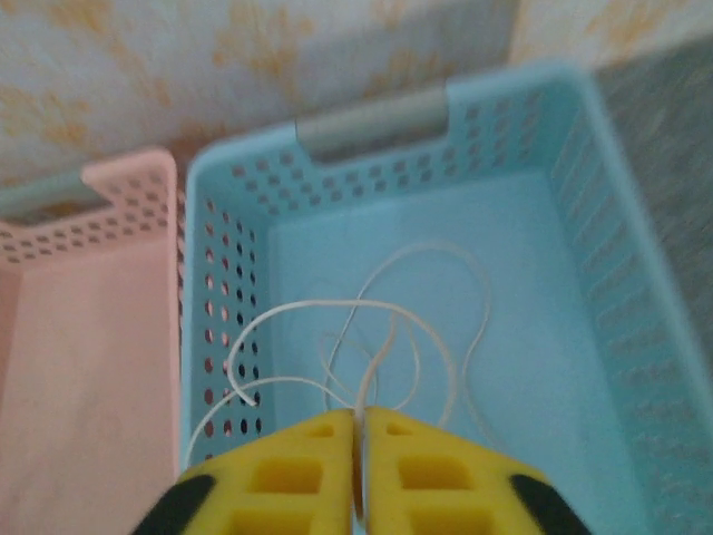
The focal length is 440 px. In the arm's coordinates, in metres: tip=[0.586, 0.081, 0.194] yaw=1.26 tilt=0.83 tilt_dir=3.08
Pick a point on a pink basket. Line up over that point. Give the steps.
Pink basket: at (90, 278)
Where the gripper would land: (441, 422)
Offset right in the image ≈ -0.260 m
Offset up in the image ≈ 0.104 m
Image right, in the arm's axes = (cos(yaw), sin(yaw)) = (cos(1.26), sin(1.26)) = (0.306, 0.952)
Image up, in the arm's axes = (-sin(yaw), cos(yaw)) = (-0.952, 0.306)
Move = offset right * image right + offset up * image up = -0.260 * (0.306, 0.952) + 0.104 * (-0.952, 0.306) = (-0.179, -0.216) m
New position = tip + move = (0.586, 0.081) + (-0.179, -0.216) = (0.407, -0.135) m
Distance to move = sqrt((-0.179)^2 + (-0.216)^2) = 0.281 m
Lined up before moving (within 0.02 m)? 0.281 >= 0.02, so no
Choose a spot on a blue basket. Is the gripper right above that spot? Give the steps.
Blue basket: at (591, 385)
Where the gripper would land: (441, 422)
Offset right in the image ≈ 0.081 m
Offset up in the image ≈ 0.017 m
Image right, in the arm's axes = (cos(yaw), sin(yaw)) = (cos(1.26), sin(1.26)) = (0.306, 0.952)
Image up, in the arm's axes = (-sin(yaw), cos(yaw)) = (-0.952, 0.306)
Move = offset right * image right + offset up * image up = 0.081 * (0.306, 0.952) + 0.017 * (-0.952, 0.306) = (0.009, 0.082) m
New position = tip + move = (0.586, 0.081) + (0.009, 0.082) = (0.595, 0.163) m
Distance to move = sqrt(0.009^2 + 0.082^2) = 0.082 m
Lined up (within 0.02 m)? 0.082 >= 0.02, so no
